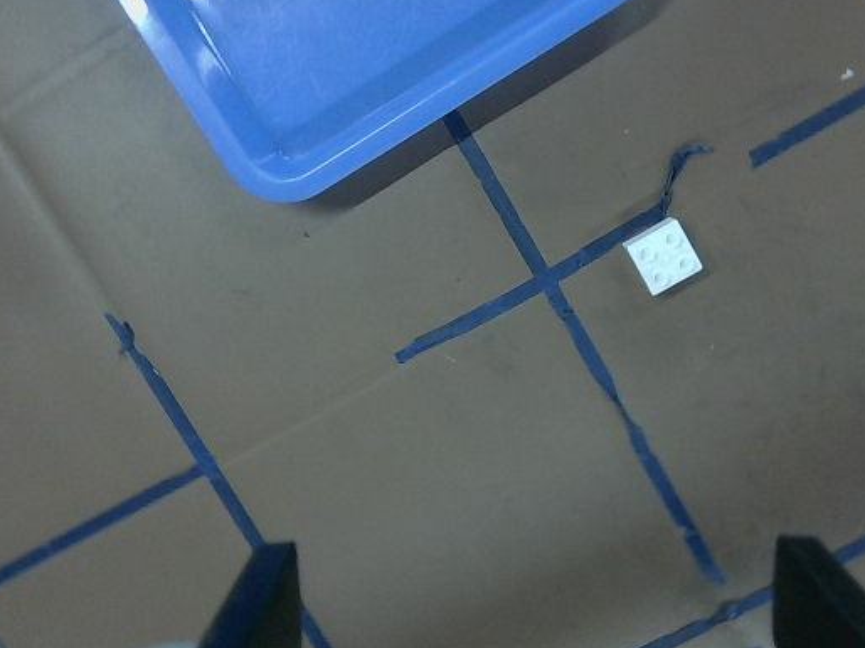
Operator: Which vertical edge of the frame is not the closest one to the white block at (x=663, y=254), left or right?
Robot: Left.
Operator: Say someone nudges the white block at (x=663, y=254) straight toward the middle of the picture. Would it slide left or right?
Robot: Left.
